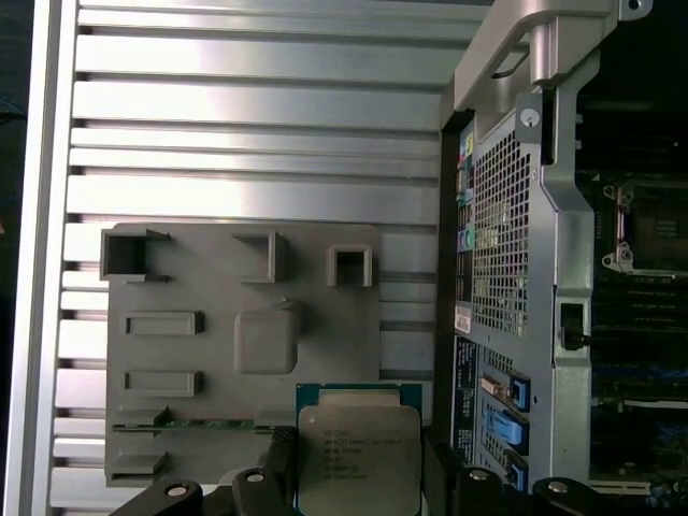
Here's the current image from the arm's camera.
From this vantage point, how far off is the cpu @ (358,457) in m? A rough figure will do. 0.14 metres.
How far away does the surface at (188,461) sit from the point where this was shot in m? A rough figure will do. 0.34 metres.
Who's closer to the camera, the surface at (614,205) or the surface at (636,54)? The surface at (636,54).
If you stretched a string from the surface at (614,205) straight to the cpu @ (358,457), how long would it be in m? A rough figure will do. 0.30 metres.
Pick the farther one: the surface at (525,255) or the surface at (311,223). The surface at (311,223).
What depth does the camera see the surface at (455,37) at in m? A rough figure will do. 0.36 metres.
